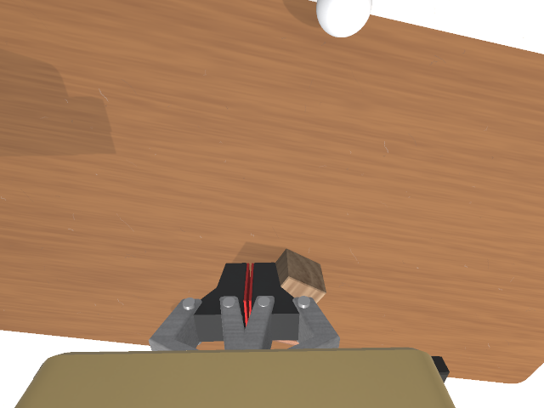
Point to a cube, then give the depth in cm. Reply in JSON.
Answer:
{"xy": [300, 275], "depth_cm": 24.1}

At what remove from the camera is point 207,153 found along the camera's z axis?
219 mm

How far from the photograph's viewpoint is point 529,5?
0.176m

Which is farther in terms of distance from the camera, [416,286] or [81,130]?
[416,286]

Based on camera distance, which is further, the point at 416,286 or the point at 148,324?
the point at 148,324

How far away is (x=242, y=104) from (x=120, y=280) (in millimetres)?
193

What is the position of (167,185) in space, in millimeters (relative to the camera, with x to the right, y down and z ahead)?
(-78, -14, 231)

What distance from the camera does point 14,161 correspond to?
22.0 cm

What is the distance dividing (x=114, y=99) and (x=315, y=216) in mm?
163

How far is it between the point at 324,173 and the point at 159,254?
6.04 inches

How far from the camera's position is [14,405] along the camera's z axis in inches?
15.04

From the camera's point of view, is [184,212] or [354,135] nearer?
[354,135]

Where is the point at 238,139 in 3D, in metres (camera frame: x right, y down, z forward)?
(-0.023, -0.044, 0.214)

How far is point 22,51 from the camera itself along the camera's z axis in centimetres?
18.5

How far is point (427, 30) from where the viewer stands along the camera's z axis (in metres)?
0.182

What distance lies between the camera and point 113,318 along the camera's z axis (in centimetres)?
30.4

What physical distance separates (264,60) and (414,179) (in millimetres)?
137

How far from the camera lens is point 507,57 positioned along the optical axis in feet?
0.622
